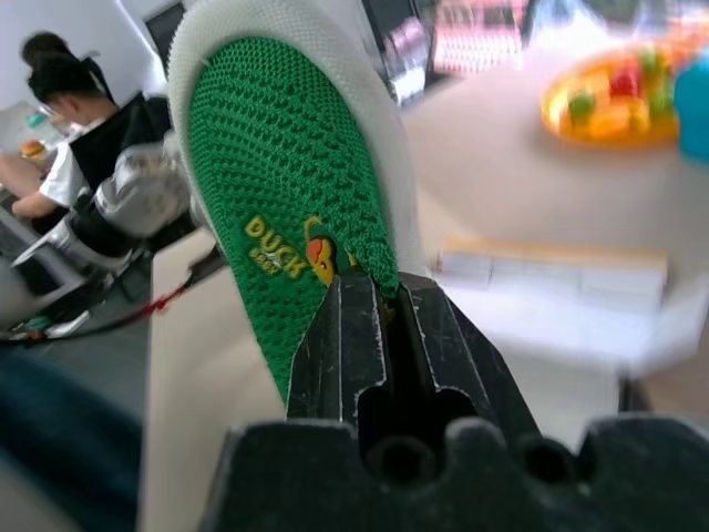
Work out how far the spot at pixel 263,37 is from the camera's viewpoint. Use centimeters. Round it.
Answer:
11
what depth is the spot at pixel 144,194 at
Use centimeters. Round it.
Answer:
36
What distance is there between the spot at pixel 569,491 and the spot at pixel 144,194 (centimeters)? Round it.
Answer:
37
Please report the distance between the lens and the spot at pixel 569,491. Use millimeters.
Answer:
50
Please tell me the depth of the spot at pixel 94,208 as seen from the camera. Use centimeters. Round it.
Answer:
36
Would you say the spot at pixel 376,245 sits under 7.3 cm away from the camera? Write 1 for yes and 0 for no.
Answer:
0
